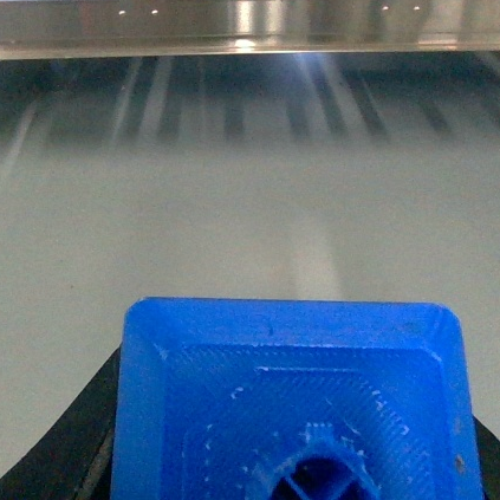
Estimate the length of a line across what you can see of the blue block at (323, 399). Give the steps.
Actual span ≈ 4.7 cm
Edge pixels: (118, 399), (468, 399)
Apparent span = 468 − 118 = 350 px
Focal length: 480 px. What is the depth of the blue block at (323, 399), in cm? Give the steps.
Distance from the camera = focal length × actual span ÷ apparent span = 480 × 4.7 ÷ 350 = 6.4 cm
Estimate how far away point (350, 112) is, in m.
1.269
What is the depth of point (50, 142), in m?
1.189
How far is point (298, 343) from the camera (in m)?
0.062
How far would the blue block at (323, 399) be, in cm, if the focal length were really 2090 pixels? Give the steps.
Distance from the camera = focal length × actual span ÷ apparent span = 2090 × 4.7 ÷ 350 = 28.1 cm
